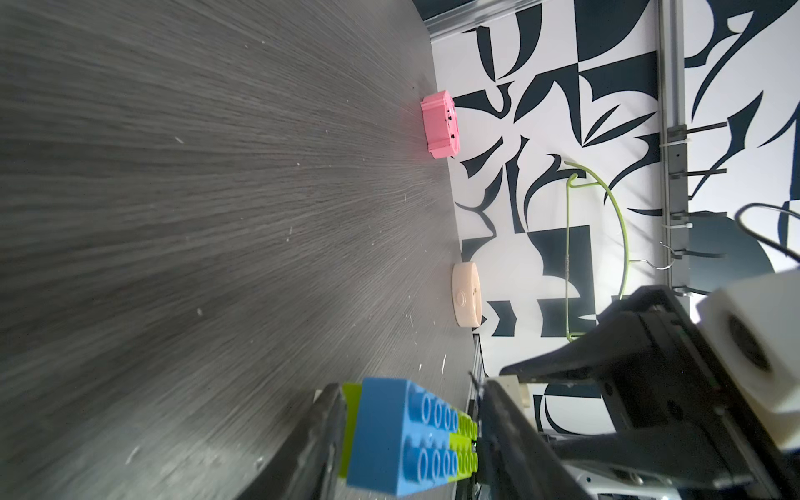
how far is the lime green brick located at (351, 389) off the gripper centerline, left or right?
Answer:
Left 0.020m.
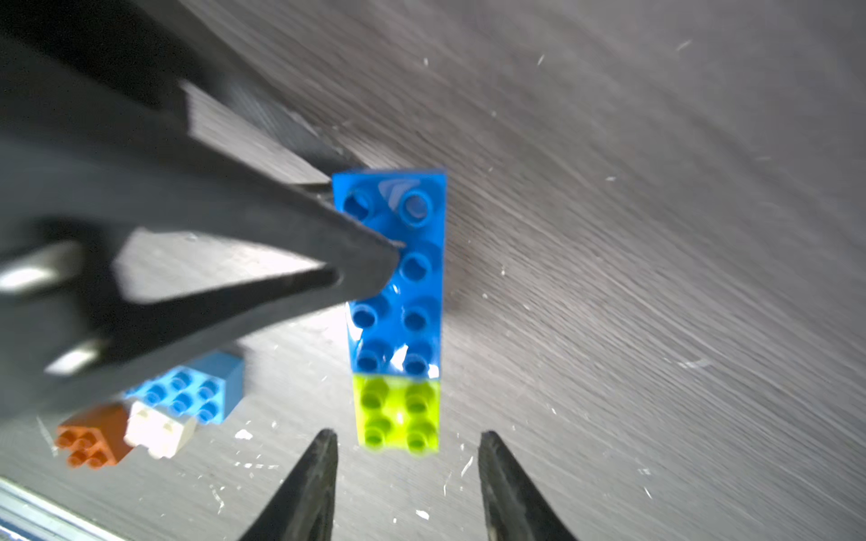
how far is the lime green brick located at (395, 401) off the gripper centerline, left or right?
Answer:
Left 0.015m.
